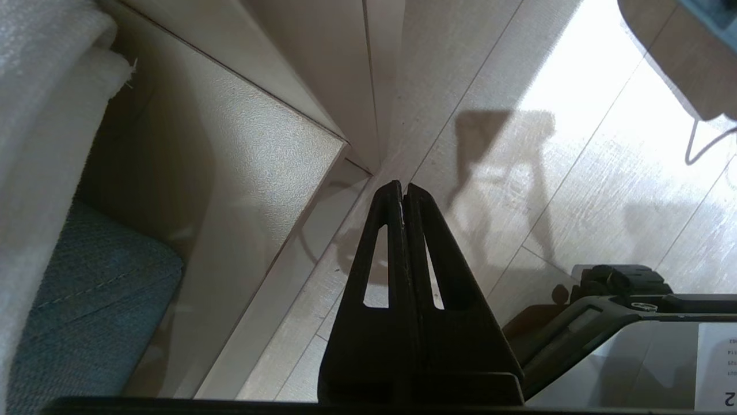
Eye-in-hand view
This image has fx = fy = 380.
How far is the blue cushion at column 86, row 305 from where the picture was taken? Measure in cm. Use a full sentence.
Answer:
The blue cushion at column 86, row 305 is at a depth of 10.2 centimetres.
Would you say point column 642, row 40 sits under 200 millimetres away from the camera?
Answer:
no
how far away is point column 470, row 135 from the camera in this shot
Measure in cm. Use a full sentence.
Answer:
The range from the camera to point column 470, row 135 is 55.9 centimetres.
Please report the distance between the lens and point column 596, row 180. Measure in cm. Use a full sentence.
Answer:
Measured from the camera, point column 596, row 180 is 56.2 centimetres away.
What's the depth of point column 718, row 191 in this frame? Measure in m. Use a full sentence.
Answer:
The z-distance from the camera to point column 718, row 191 is 0.561 metres.
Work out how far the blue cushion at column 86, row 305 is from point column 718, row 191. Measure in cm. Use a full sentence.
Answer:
The direct distance between the blue cushion at column 86, row 305 and point column 718, row 191 works out to 76.6 centimetres.
